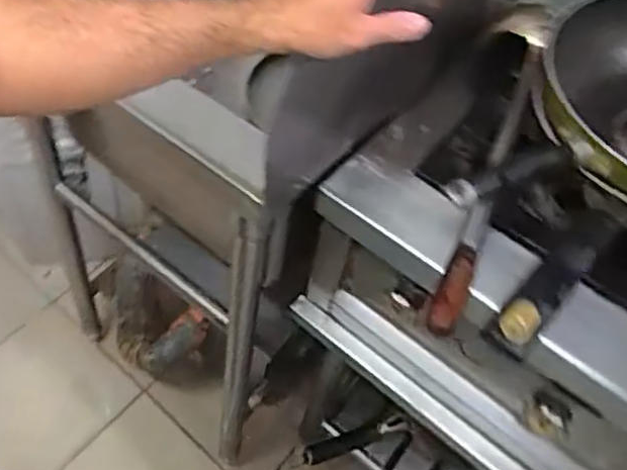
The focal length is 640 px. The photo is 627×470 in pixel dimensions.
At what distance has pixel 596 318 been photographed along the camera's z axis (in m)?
0.604

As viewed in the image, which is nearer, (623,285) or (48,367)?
(623,285)

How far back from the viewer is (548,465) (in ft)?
2.503

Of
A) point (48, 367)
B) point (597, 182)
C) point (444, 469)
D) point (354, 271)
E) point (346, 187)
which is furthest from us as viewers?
point (48, 367)

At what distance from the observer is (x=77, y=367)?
1.422 meters

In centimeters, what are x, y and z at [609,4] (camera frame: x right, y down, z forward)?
(32.1, -25.4, 70.4)

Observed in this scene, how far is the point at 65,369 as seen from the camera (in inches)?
55.86

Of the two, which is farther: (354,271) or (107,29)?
(354,271)

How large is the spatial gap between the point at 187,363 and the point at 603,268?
0.998 m

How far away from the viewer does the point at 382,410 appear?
123.3 cm

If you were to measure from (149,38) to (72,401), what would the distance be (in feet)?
3.841

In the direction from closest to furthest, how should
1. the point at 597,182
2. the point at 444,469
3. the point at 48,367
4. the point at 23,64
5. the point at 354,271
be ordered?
the point at 23,64
the point at 597,182
the point at 354,271
the point at 444,469
the point at 48,367

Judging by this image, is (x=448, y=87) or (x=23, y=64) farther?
(x=448, y=87)

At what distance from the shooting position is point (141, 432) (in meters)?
1.367

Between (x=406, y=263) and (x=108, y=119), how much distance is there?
1.635 feet

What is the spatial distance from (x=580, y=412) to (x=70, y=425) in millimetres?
1065

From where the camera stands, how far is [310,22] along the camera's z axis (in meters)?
0.437

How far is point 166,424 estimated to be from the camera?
1.375m

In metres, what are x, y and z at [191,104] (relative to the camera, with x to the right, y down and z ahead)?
(-0.127, -0.136, 0.646)

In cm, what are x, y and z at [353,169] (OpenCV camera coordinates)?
(4.0, -7.1, 67.8)

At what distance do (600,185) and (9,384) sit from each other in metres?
1.269

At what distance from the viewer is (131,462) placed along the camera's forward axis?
4.372 feet

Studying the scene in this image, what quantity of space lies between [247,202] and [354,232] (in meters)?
0.125
